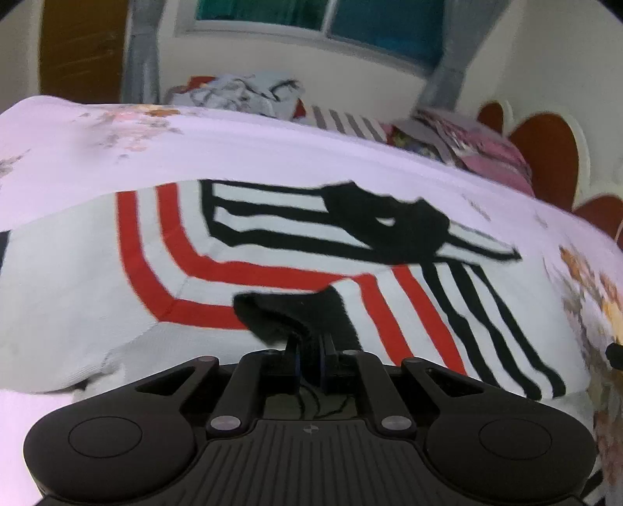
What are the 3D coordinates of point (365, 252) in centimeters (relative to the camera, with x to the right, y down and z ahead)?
(4.7, -1.5, 25.5)

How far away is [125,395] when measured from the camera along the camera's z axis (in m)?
0.06

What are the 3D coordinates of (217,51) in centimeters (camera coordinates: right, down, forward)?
(-55.6, -126.9, 128.6)

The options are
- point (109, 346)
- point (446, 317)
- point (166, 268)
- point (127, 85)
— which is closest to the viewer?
point (109, 346)

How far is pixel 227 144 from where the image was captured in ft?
1.11

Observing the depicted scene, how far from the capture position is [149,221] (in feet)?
0.69

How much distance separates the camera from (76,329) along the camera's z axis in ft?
0.44

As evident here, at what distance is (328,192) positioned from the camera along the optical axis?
30.2cm

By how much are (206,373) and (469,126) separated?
1.28m

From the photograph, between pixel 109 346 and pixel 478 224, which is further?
pixel 478 224

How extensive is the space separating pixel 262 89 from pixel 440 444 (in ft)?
4.59

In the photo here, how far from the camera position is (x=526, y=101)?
1.18 meters

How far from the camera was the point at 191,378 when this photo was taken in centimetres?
7.9

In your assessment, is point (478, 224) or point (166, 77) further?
point (166, 77)

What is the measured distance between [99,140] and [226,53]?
1.50 m

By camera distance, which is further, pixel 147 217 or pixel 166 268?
pixel 147 217

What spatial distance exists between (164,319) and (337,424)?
141 mm

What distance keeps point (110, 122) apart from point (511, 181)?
48.47 inches

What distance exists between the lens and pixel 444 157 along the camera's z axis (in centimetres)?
98.0

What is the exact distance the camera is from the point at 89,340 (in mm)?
134

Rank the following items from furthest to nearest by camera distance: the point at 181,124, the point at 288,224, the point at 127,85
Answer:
the point at 127,85 → the point at 181,124 → the point at 288,224

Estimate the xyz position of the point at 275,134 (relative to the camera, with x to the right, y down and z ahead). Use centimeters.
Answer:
(-5.4, -19.6, 39.1)

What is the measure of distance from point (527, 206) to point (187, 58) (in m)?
1.82
